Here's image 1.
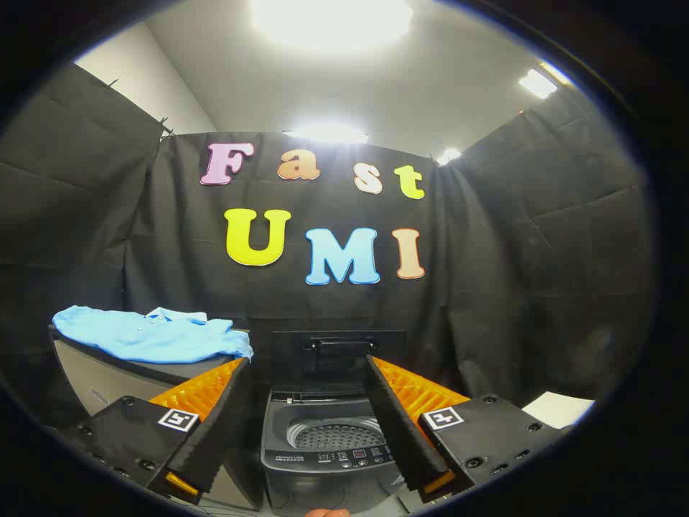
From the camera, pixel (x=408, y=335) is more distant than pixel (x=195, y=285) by 232 millimeters.
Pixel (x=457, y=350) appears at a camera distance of 975 millimeters.
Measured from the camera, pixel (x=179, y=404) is 64 millimeters away.
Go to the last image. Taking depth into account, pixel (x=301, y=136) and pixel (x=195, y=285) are 1142 millimeters apart.
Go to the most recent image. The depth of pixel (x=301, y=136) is 1251 millimeters.
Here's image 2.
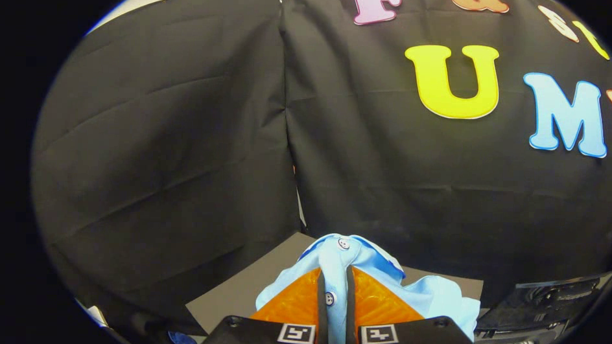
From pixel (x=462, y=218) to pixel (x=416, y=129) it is 395 millimeters.
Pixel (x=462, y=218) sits 573 millimeters from the camera.
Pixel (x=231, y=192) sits 728 millimeters from the camera.
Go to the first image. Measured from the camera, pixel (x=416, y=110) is 1908 millimeters away.
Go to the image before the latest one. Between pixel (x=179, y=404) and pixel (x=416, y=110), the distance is 2761 millimeters.
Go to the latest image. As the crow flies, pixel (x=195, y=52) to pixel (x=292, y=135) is 542 millimeters.
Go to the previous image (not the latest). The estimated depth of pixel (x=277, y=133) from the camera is 1175 millimeters.
